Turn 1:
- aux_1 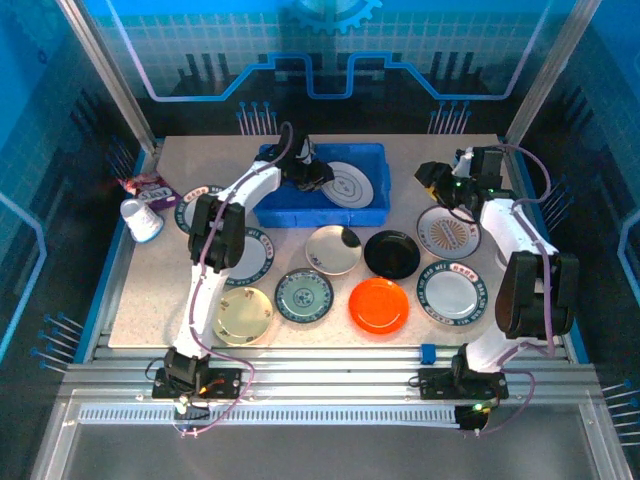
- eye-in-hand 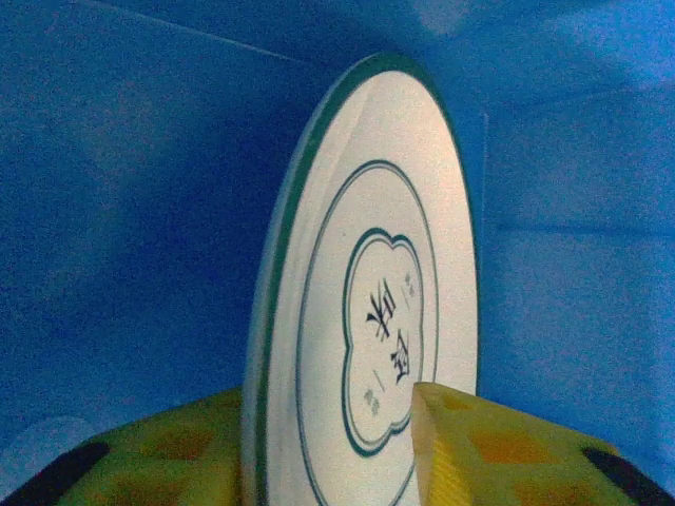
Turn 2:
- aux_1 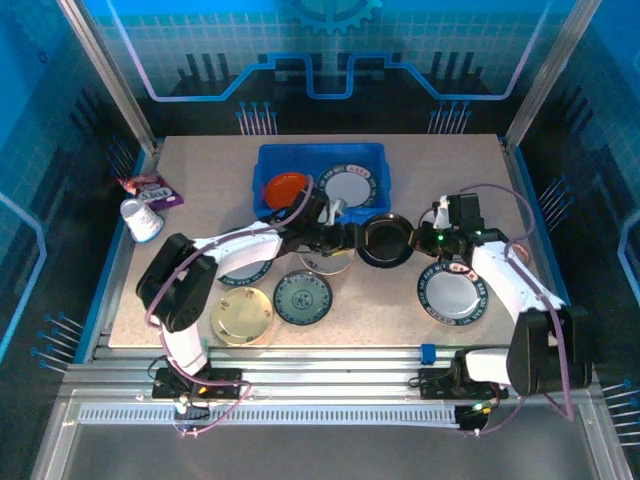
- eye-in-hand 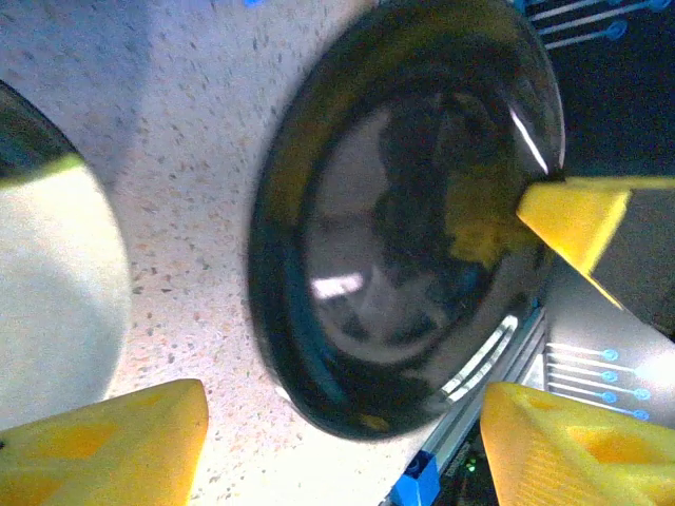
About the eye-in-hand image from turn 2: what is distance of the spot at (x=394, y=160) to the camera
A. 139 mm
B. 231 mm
A

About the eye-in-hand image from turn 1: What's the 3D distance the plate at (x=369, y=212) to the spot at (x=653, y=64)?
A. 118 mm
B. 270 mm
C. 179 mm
A

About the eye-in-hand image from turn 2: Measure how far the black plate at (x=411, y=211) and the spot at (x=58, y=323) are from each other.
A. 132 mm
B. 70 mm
A

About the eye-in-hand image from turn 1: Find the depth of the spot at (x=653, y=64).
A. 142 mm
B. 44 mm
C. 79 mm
A

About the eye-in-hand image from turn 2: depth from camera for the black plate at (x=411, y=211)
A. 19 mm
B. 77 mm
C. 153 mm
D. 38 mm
C

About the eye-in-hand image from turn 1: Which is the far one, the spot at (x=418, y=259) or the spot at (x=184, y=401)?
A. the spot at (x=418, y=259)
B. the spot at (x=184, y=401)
A

